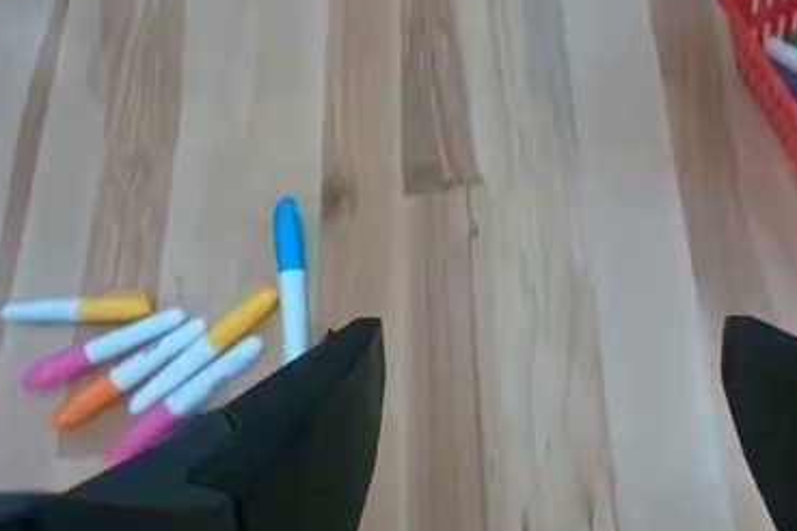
Looking across the image horizontally, which side of the gripper fingers is the orange cap located at (98, 391) on?

Left

Is the blue cap located at (290, 249) farther from the gripper's fingertips than 50 centimeters, taking the shortest straight path? Yes or no?

No

Does forward motion of 50 centimeters put the gripper's fingertips on the far side of the point level with the orange cap located at (98, 391)? Yes or no?

Yes

Starting at the orange cap located at (98, 391) in the picture, would you move down or up to reach the blue cap located at (290, 249)?

Up

